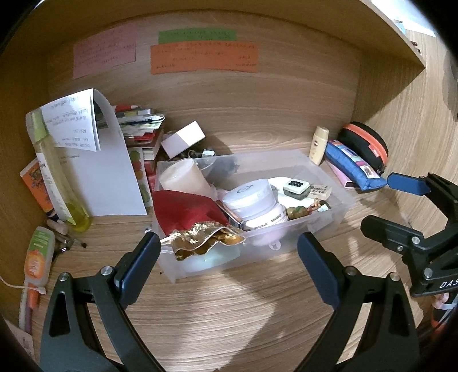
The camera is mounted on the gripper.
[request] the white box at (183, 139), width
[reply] around 1.3 inches
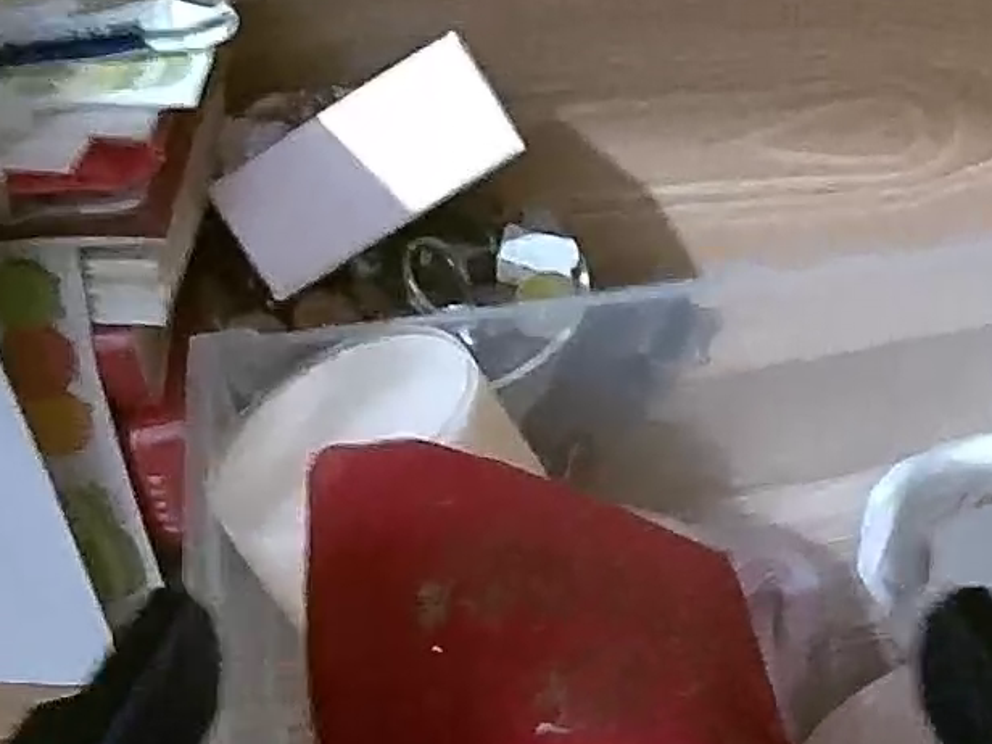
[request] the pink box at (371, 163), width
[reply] around 1.4 inches
